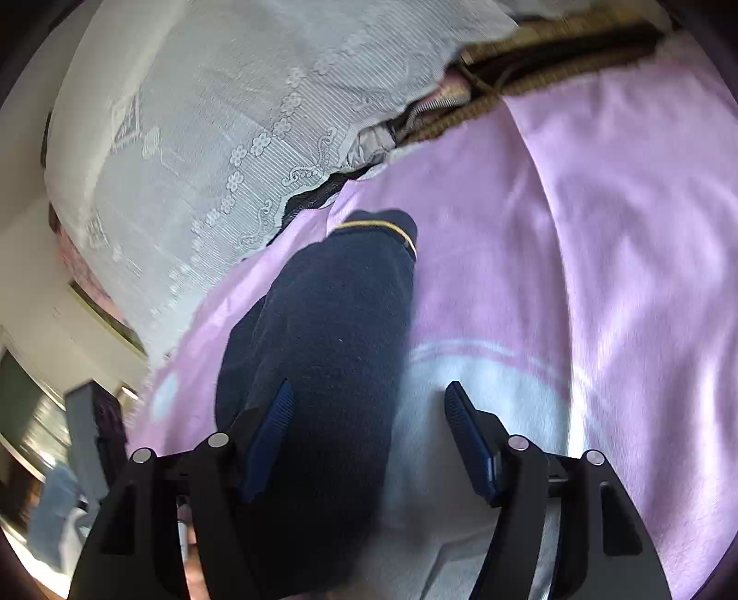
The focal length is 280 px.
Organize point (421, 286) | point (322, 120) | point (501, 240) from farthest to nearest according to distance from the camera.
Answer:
point (322, 120)
point (421, 286)
point (501, 240)

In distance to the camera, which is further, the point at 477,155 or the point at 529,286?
the point at 477,155

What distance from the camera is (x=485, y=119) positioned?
227 millimetres

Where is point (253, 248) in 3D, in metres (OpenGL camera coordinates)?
(-0.283, 0.157, -0.634)

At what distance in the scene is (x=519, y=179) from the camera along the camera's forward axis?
0.548ft

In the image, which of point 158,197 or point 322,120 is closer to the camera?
point 322,120

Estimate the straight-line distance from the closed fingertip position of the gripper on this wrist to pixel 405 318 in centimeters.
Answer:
4.7

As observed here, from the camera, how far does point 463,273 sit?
0.17m

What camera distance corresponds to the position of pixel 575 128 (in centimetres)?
14.0

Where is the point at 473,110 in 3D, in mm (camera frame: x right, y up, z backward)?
(155, 305, -327)

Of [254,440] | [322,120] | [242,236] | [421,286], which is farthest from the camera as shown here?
[242,236]

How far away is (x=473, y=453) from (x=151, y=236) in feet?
2.90

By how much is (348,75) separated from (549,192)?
0.38 metres

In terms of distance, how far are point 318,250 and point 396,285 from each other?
0.06m

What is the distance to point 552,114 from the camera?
0.521 feet

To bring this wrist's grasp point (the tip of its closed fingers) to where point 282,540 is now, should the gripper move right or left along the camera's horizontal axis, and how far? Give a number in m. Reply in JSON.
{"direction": "left", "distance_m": 0.033}

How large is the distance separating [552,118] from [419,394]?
0.781 ft

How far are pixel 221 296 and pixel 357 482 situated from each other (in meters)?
0.54

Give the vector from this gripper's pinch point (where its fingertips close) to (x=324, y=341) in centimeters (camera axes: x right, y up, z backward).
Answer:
(-2.3, 2.3, -0.1)

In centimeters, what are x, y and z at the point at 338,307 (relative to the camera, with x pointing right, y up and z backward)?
(-1.6, 0.3, -14.2)

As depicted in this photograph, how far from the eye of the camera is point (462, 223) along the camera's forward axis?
0.647ft

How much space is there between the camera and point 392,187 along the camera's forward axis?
0.28 metres

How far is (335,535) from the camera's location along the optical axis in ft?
0.27

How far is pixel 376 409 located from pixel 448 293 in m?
0.08

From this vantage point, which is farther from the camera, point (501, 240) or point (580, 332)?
point (501, 240)

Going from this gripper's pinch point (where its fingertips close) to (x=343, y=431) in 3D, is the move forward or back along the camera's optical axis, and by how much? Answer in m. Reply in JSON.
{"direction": "back", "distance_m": 0.023}

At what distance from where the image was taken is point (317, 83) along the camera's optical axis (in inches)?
13.67
